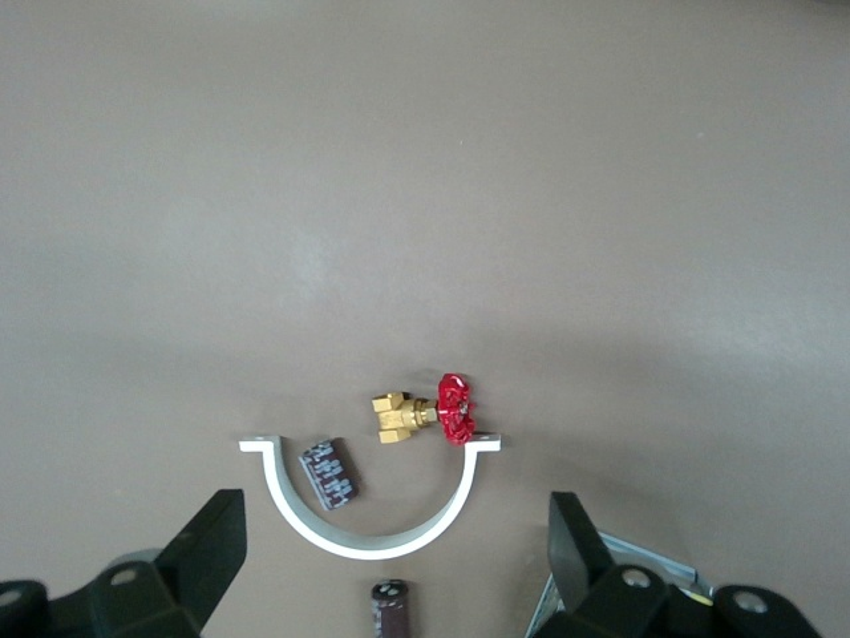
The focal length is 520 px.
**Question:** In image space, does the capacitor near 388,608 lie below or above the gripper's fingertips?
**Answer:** Below

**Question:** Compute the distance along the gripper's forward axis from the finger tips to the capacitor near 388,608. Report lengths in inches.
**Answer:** Approx. 8.2 inches

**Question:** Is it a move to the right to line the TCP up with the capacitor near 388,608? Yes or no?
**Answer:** No

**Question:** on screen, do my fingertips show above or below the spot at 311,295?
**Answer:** Below

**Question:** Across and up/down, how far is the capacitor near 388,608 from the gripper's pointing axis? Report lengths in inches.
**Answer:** Left: 0.8 inches, down: 6.7 inches

